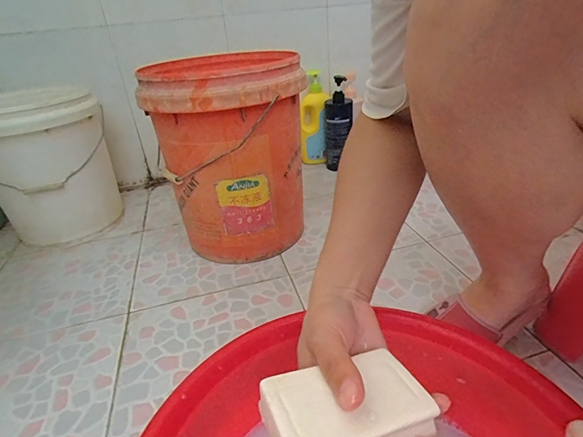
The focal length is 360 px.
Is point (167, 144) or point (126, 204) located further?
point (126, 204)

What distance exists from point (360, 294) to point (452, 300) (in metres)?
0.267

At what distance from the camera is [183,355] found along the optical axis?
1.792ft

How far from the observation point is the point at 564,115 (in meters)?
0.196

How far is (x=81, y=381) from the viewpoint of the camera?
51.6cm

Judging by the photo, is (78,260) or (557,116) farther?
(78,260)

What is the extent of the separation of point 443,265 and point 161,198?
0.772 meters

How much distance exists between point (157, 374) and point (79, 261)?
0.386 metres

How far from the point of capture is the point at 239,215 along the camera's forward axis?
26.92 inches

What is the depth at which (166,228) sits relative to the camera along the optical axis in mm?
893

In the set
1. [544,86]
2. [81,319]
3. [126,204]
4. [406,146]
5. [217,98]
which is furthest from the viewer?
[126,204]

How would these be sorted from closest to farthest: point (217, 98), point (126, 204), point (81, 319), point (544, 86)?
point (544, 86), point (217, 98), point (81, 319), point (126, 204)

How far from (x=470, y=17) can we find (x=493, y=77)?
32mm

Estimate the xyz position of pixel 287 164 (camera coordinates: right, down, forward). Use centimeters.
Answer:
(-0.7, -10.3, 69.4)

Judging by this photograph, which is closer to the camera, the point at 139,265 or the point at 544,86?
the point at 544,86

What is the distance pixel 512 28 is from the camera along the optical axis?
170mm

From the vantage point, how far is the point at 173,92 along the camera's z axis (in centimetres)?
56.3

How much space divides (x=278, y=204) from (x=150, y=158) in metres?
0.580

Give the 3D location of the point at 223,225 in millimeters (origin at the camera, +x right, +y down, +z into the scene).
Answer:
(-129, 14, 694)

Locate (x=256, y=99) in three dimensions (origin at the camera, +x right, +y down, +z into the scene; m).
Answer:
(-0.055, -0.190, 0.579)

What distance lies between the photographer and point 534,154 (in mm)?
215

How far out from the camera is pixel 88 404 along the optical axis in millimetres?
484

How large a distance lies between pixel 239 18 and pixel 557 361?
1008 millimetres
